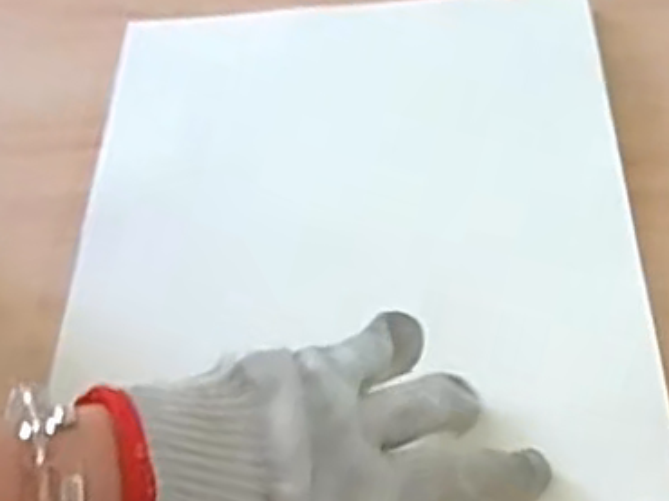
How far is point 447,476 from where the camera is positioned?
1.225 ft

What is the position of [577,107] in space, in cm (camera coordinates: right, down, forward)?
(12.5, -7.3, 51.4)

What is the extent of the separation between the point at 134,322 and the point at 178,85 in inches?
5.46

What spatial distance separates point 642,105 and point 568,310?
0.475 feet

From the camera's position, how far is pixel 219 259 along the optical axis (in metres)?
0.497

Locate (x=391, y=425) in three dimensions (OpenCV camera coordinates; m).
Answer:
(0.021, 0.063, 0.378)

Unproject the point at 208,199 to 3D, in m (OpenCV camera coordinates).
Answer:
(-0.060, -0.025, 0.514)

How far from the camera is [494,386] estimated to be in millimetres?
437

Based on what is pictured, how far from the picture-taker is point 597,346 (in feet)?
1.443

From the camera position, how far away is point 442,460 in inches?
14.67

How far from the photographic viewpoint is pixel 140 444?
0.983 ft

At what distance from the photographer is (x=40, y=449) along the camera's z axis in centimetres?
28.9

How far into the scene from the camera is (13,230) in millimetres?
543

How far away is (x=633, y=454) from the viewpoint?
0.406 metres

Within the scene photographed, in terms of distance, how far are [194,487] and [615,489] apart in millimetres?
176
